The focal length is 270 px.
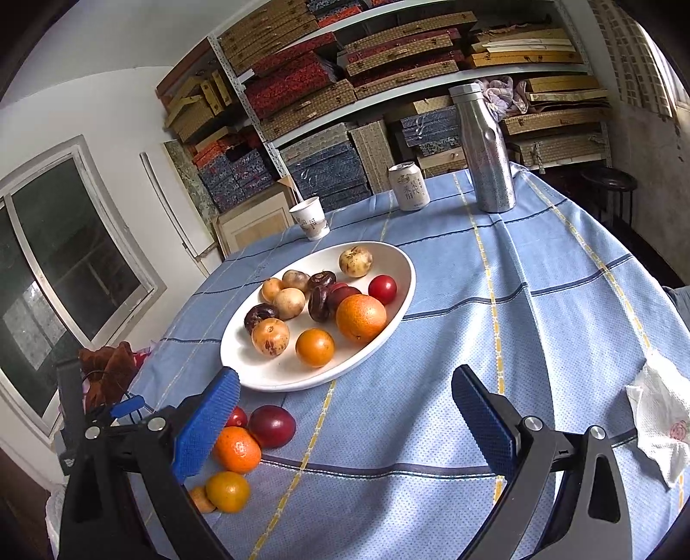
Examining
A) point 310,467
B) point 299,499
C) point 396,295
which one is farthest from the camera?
point 396,295

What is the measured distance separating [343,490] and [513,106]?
1414mm

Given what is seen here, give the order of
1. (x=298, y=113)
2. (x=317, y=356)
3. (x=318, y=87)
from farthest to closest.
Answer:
(x=298, y=113) → (x=318, y=87) → (x=317, y=356)

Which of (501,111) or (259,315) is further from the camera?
(501,111)

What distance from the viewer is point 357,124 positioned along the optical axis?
1.241m

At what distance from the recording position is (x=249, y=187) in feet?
4.982

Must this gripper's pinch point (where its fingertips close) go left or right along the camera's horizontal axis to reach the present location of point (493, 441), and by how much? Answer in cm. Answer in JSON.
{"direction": "right", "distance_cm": 4.8}

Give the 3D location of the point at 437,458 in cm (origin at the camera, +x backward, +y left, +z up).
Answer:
(-14.6, -6.1, -11.1)

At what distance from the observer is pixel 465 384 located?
9.6cm

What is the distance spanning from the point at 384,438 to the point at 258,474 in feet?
0.382

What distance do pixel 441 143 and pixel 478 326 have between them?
3.953 ft

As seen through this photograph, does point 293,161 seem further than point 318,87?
Yes

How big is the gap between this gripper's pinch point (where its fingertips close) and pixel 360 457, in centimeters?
9.8

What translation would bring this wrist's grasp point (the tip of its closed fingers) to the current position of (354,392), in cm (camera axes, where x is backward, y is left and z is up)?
(-9.7, -0.6, -5.2)

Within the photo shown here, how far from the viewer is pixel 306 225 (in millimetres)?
566

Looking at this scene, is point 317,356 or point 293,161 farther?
point 293,161

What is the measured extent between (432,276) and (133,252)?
1589 millimetres

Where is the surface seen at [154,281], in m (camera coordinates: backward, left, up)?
(-1.261, 1.127, 0.073)

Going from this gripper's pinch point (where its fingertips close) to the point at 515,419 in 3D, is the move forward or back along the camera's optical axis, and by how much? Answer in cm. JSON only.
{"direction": "back", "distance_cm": 6.2}

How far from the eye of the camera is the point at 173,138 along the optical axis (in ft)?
4.340

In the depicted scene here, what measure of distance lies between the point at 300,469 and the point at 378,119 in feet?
5.004

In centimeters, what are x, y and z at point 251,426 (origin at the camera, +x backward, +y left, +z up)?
(-19.5, 8.1, -11.2)

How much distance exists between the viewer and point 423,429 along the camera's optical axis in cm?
16.6

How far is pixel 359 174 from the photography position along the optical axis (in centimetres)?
131.7

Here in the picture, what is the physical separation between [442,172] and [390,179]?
88.8 centimetres

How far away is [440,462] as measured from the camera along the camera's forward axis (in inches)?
5.65

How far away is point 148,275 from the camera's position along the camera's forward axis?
1239mm
